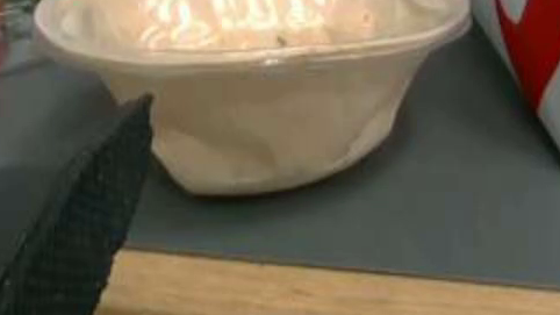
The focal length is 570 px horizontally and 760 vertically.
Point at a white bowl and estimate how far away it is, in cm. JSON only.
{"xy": [203, 29], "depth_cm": 33.0}
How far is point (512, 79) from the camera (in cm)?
40.1
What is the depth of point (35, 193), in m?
0.085
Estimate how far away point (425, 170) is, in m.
0.313
